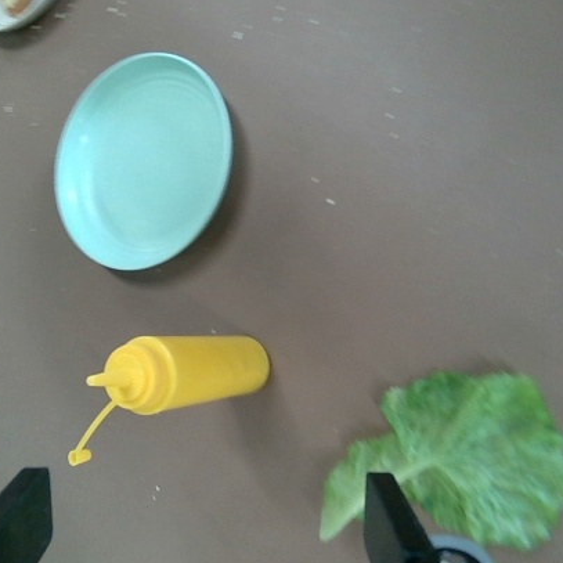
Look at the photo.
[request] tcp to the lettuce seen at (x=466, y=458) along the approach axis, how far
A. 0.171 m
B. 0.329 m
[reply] A
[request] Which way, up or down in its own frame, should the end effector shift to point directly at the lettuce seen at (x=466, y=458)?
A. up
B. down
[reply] B
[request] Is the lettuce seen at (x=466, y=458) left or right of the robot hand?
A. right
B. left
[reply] A
